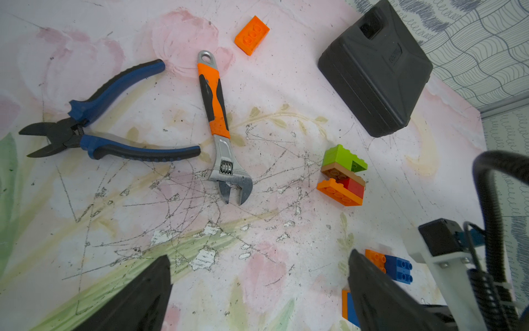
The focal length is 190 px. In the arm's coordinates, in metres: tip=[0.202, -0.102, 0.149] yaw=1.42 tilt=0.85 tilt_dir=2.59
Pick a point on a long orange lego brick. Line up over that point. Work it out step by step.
Long orange lego brick: pixel (329, 187)
Where the gripper would land: (213, 241)
Offset right in the picture ≈ 0.162 m
Offset up in the picture ≈ 0.064 m
Picture right, in the arm's axes = (cos(yaw), sin(yaw)) = (cos(1.42), sin(1.42)) = (0.150, 0.989)
Picture up, in the arm's axes = (-sin(yaw), cos(yaw)) = (-0.989, 0.150)
Move = offset right × picture right + offset up × picture up = 0.162 × (0.150, 0.989) + 0.064 × (-0.989, 0.150) = (-0.039, 0.170) m
Goal = tip + move = (0.202, -0.102) + (-0.039, 0.170) = (0.163, 0.068) m
Distance to move = √((-0.039)² + 0.170²) = 0.174 m
Already lined up (within 0.02 m)? 0.174 ≥ 0.02, so no
